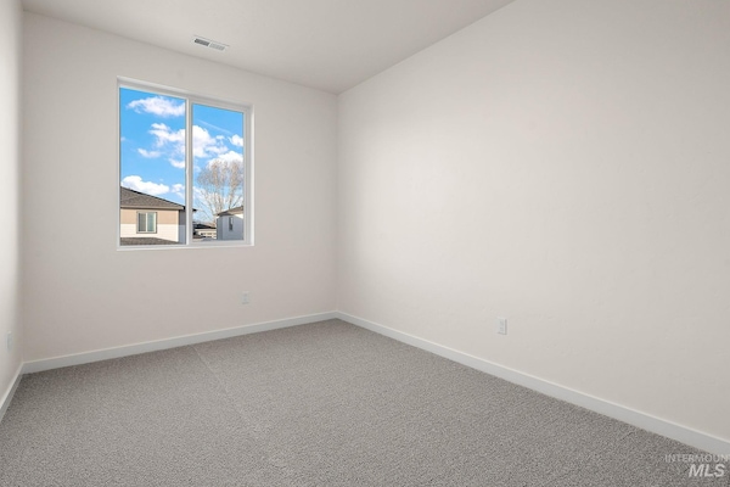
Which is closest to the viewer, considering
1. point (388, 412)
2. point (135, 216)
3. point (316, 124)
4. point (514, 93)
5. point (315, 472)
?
point (315, 472)

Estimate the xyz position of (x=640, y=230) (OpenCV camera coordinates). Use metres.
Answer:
(1.55, -0.07, 2.12)

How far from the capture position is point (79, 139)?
303 cm

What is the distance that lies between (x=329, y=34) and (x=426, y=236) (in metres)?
1.94

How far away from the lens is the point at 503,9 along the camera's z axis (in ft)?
9.06

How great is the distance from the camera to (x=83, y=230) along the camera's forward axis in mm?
3069

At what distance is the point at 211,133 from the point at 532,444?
3781mm

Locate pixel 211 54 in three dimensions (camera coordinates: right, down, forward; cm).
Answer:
(-144, -177, 348)

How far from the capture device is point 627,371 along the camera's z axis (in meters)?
2.20

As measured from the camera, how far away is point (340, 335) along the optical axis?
12.9 ft

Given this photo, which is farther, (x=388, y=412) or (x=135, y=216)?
(x=135, y=216)

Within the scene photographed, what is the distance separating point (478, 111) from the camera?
2.98 metres

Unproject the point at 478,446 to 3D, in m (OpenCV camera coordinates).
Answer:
(0.58, 1.04, 1.95)

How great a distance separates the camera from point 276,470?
5.74ft

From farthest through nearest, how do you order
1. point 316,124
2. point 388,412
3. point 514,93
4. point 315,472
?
point 316,124, point 514,93, point 388,412, point 315,472

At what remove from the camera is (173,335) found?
11.6 ft

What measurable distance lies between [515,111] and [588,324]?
155cm

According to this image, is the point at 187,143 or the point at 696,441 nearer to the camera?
the point at 696,441

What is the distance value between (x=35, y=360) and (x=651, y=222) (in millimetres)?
4326

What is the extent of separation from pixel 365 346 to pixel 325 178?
2.04 metres

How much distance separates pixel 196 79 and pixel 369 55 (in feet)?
5.47

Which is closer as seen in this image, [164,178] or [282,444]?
[282,444]

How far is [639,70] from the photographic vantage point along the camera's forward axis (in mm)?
2098
